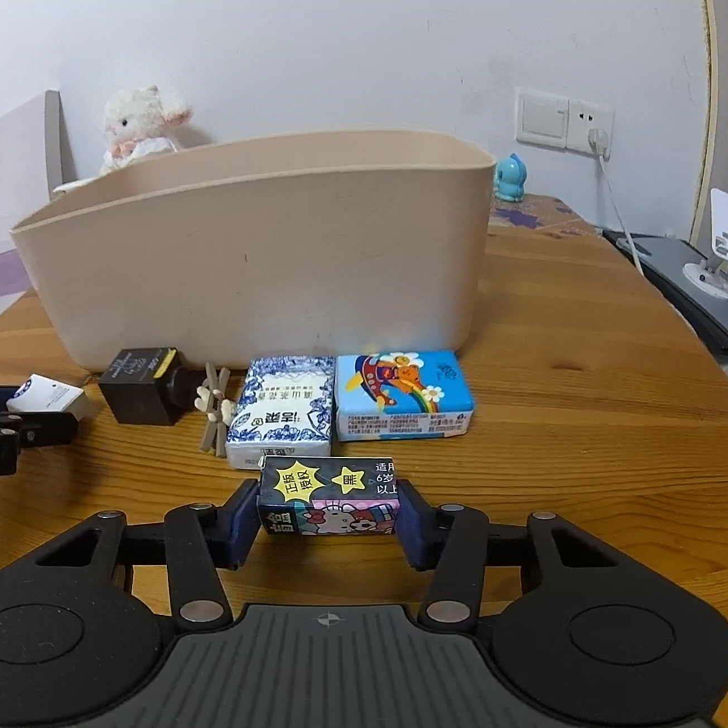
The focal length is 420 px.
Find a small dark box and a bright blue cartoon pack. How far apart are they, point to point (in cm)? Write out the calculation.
Small dark box: at (145, 385), depth ≈ 20.5 cm
Bright blue cartoon pack: at (391, 395), depth ≈ 19.5 cm
Difference across the image ≈ 12.6 cm
Depth difference = 20.5 − 19.5 = 1.0 cm
Distance = √(difference across the image² + depth difference²) = √(12.6² + 1.0²) = 12.6 cm
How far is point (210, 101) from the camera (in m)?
0.535
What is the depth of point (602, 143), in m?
0.471
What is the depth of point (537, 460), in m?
0.186
